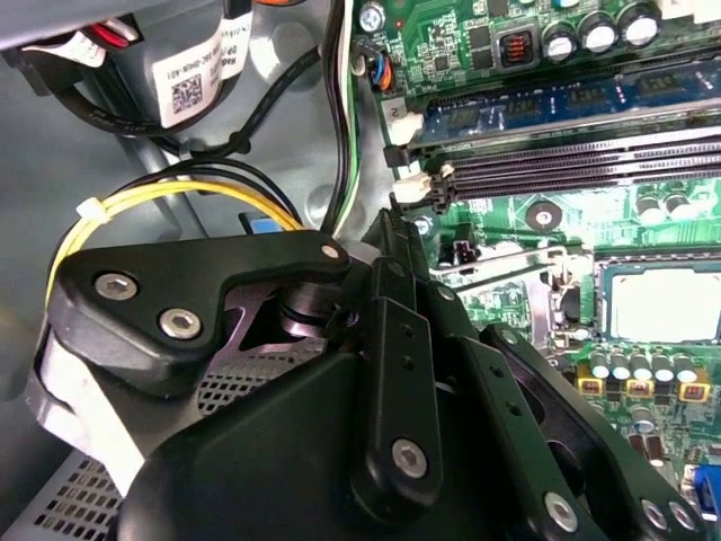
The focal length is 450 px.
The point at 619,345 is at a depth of 18.1 cm.
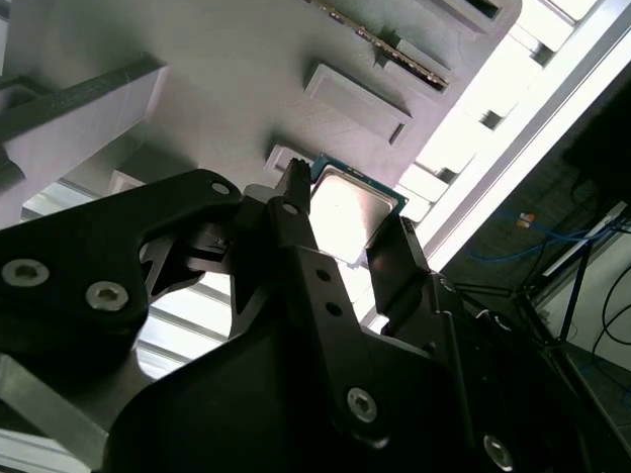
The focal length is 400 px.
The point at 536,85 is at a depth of 21.8 cm.
